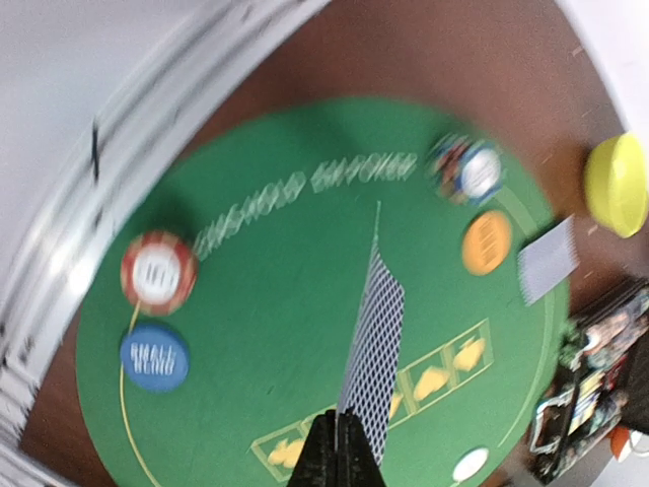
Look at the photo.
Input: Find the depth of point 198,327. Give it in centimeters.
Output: About 20.7 cm
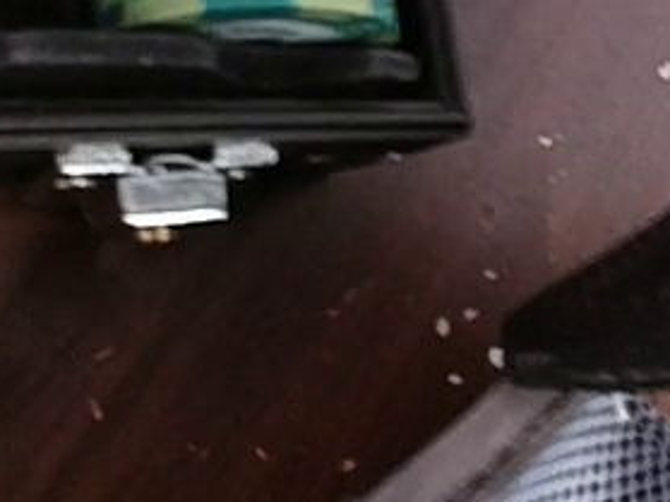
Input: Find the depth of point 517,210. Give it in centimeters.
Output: About 16.4 cm
